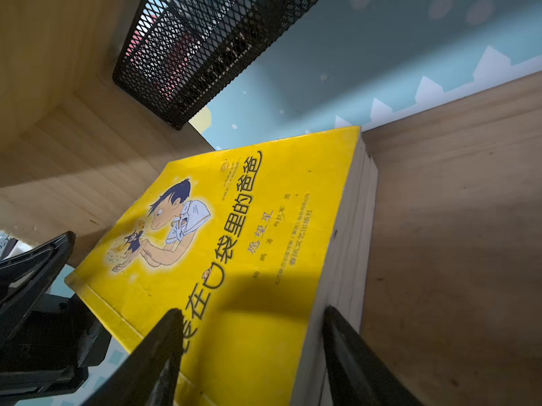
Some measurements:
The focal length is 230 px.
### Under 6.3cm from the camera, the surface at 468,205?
no

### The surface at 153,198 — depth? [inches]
8.4in

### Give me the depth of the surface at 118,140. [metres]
0.229m

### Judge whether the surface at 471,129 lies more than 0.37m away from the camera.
no

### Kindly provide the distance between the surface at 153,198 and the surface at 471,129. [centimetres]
25.4cm

